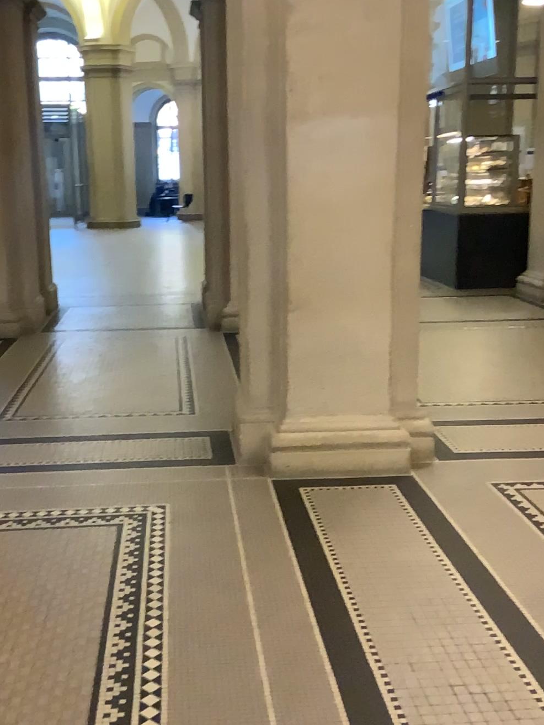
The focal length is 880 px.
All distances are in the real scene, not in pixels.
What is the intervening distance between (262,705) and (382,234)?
2.43 metres

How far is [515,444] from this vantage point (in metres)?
4.77

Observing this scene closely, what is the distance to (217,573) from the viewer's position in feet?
10.9

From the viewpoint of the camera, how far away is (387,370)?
4.48 meters

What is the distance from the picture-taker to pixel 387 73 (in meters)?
4.11

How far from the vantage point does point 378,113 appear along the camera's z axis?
13.6 ft

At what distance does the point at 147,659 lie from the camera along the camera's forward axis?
2.74 meters

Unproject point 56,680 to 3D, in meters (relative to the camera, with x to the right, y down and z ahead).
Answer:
(-0.65, 0.95, 2.63)

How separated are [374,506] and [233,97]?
2127 millimetres

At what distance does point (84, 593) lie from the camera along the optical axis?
316 cm

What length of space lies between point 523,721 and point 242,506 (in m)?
1.75

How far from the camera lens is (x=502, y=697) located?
101 inches

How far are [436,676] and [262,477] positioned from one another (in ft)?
5.85

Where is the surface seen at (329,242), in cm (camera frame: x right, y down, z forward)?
(28, -58, 426)

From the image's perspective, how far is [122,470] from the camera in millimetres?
4435

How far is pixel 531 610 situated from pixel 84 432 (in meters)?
2.66

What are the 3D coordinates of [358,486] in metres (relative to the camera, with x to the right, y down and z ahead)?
(0.41, 0.59, 4.25)

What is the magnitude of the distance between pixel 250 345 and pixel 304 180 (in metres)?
0.96
